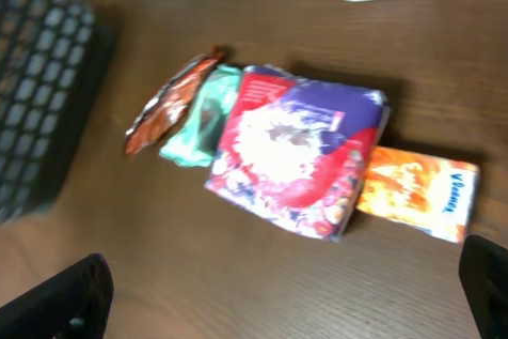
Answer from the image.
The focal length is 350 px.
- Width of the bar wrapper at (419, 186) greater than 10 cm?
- no
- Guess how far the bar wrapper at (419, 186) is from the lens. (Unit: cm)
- 23.6 cm
